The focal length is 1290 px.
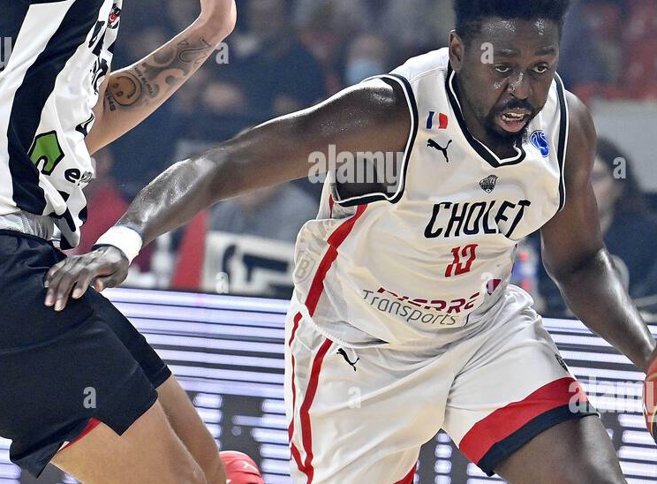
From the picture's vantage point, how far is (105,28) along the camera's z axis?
2666 millimetres

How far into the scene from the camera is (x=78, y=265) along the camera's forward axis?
242 cm

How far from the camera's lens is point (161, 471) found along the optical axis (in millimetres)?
2612

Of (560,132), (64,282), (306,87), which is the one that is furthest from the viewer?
(306,87)

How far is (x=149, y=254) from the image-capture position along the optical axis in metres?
5.54

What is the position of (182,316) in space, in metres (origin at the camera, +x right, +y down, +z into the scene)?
(-0.44, 0.23, 3.92)

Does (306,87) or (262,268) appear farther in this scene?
(306,87)

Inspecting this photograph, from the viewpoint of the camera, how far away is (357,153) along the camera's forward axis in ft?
9.42

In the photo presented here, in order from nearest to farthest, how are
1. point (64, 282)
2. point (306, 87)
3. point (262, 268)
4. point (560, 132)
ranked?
point (64, 282) < point (560, 132) < point (262, 268) < point (306, 87)

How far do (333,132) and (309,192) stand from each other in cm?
281

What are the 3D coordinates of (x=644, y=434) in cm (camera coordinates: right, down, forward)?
(87, 53, 355)

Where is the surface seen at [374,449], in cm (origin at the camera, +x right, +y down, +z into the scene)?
(11, 48, 301)

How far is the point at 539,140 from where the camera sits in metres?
2.96

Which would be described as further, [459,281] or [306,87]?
[306,87]

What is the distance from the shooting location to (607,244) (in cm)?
502

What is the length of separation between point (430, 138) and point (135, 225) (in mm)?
755

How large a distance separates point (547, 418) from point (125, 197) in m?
3.15

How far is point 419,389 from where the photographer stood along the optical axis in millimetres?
3004

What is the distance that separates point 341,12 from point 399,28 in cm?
38

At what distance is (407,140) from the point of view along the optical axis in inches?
114

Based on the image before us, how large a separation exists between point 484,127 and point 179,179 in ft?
2.34

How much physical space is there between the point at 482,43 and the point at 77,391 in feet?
3.73

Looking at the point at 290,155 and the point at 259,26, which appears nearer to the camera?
the point at 290,155
